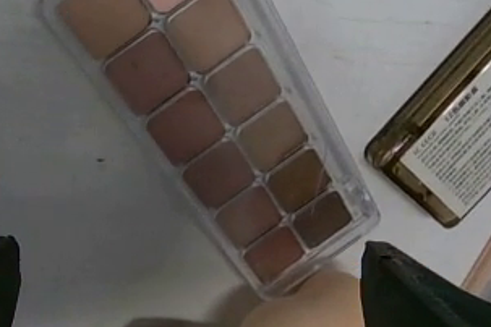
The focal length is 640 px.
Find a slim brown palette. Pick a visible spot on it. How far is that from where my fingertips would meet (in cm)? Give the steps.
Where the fingertips would meet: pixel (186, 252), depth ≈ 14.9 cm
Slim brown palette: pixel (169, 20), depth ≈ 17.5 cm
Forward = object depth − fingertip depth = 17.5 − 14.9 = 2.6 cm
Right of the fingertips ≈ -0.6 cm
Down from the fingertips ≈ -6.1 cm
Distance = √(forward² + right² + down²) = √(2.6² + (-0.6)² + (-6.1)²) = 6.7 cm
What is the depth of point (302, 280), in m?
0.227
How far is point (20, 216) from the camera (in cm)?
19.1
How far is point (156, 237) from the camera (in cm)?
21.1
